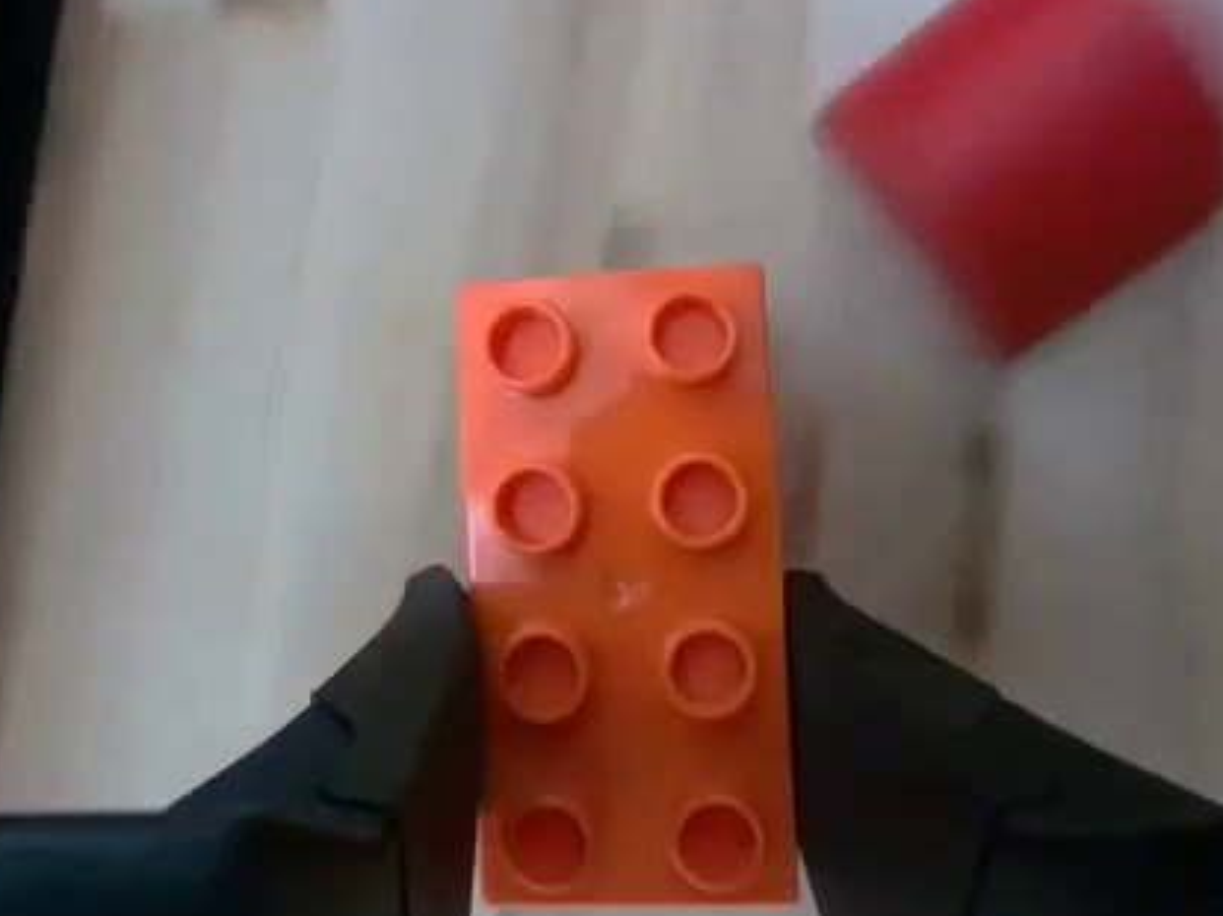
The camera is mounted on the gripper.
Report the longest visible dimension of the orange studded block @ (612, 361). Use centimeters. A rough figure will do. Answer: Approximately 6 cm
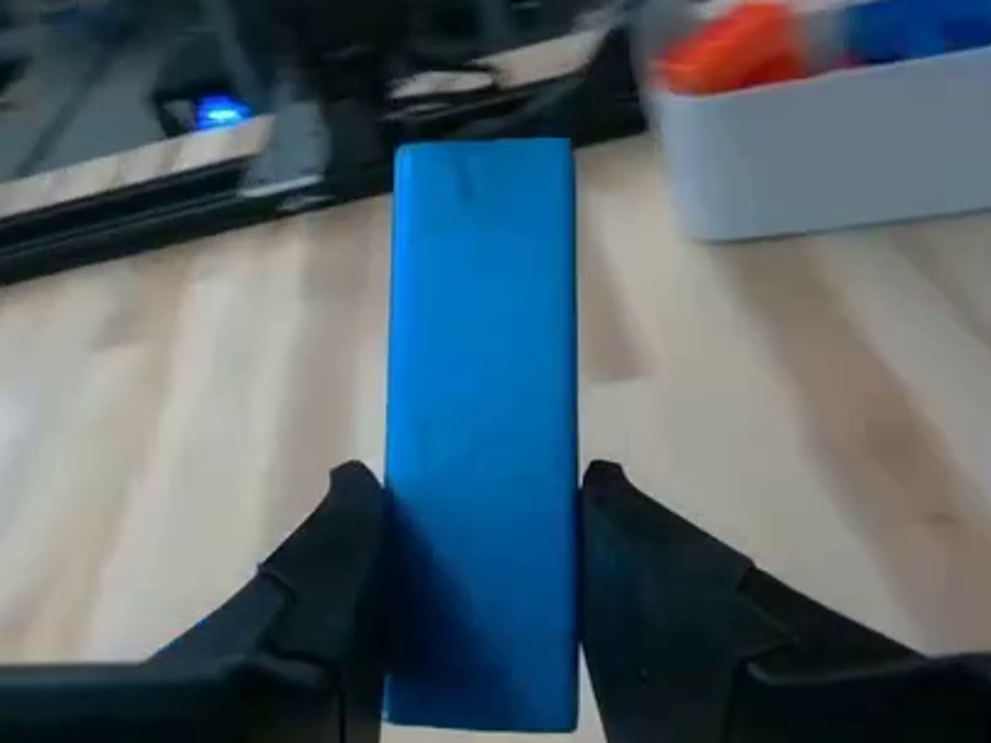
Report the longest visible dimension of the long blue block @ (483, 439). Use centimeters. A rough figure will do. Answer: Approximately 8 cm
